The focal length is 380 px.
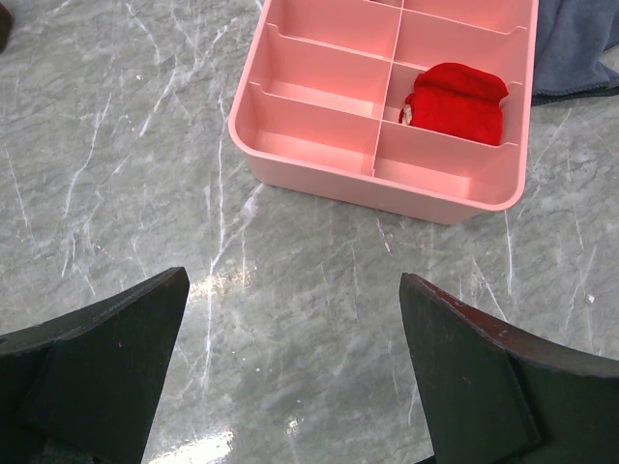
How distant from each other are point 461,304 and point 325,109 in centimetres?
24.7

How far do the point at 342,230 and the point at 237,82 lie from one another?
0.190 m

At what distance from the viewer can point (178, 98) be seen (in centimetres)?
38.4

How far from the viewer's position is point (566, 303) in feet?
1.187

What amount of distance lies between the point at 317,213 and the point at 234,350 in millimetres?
147

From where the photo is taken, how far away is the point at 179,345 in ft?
1.078

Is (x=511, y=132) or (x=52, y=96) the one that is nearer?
(x=511, y=132)

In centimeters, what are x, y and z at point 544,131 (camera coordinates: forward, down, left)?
(40.4, -11.1, -25.4)

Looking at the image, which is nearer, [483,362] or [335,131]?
[483,362]

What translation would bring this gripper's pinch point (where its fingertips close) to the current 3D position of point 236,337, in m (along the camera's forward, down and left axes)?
(0.184, 0.073, 0.057)

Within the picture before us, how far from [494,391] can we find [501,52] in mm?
379

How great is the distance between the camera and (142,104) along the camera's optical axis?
37.9 cm

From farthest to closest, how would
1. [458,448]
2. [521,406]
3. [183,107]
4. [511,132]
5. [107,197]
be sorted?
1. [183,107]
2. [107,197]
3. [511,132]
4. [458,448]
5. [521,406]

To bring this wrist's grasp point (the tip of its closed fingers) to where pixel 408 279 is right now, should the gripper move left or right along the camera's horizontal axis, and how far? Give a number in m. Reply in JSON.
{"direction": "right", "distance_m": 0.043}

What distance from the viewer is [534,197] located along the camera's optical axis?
0.385 metres

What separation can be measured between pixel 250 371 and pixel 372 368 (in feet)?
0.355

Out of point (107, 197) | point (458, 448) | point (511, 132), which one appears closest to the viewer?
point (458, 448)

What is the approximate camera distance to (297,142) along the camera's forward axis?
0.375 meters

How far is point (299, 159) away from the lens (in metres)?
0.372

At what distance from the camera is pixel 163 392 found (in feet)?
1.047

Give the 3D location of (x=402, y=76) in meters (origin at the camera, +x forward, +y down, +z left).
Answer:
(0.342, -0.143, -0.086)

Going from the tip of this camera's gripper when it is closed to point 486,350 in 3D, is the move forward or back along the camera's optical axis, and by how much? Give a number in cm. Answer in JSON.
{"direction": "back", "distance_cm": 7.3}

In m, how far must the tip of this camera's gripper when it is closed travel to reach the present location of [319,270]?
0.204

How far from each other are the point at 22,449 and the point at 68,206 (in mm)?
336

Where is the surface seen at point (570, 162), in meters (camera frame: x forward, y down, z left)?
(0.397, -0.076, -0.278)

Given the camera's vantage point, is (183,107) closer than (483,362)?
No

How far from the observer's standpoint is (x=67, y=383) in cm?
7.7
